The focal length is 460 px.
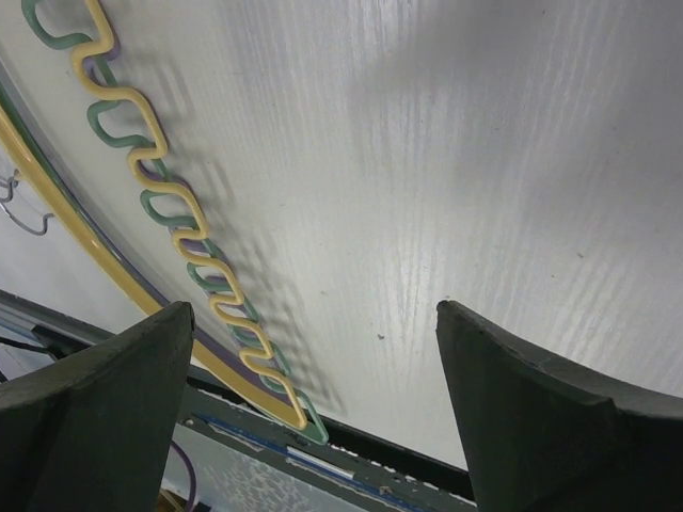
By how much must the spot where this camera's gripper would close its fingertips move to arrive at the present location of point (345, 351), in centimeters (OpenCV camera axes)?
(1.1, 4.2, 13.6)

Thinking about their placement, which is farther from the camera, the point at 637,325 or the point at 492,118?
the point at 637,325

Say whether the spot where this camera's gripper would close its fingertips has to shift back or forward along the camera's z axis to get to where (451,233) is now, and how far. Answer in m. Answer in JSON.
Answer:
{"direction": "forward", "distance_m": 0.040}

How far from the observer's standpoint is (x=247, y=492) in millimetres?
628

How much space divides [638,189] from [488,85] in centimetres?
5.7

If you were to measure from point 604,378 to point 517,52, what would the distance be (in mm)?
95

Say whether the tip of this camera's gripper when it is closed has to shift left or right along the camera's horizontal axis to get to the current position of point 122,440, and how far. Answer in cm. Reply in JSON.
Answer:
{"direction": "left", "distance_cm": 3.6}

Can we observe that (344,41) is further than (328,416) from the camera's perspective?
No

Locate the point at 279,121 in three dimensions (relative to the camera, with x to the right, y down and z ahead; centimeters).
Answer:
(-2.6, -5.5, 18.7)

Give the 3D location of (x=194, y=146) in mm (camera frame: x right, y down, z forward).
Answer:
(-70, -52, 217)

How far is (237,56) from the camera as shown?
174mm

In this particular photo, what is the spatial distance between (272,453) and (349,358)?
23.5 centimetres

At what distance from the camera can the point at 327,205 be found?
207 mm

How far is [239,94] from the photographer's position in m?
0.186

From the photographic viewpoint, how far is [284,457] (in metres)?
0.456

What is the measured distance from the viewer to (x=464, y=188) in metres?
0.173

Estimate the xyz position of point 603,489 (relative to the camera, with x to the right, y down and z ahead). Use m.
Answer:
(0.037, 0.033, 0.066)

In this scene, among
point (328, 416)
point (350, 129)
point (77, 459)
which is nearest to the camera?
point (77, 459)

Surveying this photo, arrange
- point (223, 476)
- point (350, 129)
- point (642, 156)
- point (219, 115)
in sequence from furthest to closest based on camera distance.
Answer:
point (223, 476) → point (219, 115) → point (350, 129) → point (642, 156)

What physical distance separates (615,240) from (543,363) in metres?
0.090

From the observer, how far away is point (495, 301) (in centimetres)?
20.4

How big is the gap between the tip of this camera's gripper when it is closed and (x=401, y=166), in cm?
6.7

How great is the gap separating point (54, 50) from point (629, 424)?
26.1cm

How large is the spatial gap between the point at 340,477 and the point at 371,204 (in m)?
0.327

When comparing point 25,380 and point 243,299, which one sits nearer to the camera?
point 25,380

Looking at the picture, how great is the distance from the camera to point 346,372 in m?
0.302

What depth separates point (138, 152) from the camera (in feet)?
0.694
